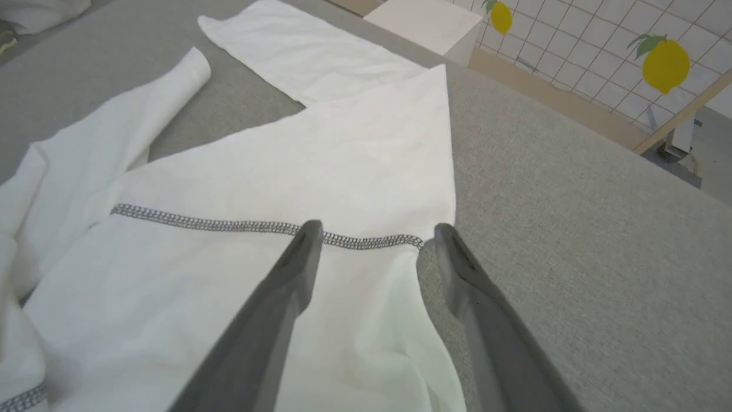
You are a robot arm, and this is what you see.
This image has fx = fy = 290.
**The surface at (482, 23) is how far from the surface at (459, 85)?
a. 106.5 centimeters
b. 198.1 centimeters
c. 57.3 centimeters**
c

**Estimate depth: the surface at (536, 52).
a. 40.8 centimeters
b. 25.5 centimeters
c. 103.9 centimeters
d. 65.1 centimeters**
d

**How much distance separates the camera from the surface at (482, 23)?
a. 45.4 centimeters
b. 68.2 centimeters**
b

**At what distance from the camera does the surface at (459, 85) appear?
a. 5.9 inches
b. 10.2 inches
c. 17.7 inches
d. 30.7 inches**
b

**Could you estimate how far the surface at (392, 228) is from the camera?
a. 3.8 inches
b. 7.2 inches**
b

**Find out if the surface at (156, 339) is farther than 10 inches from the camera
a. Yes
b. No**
b

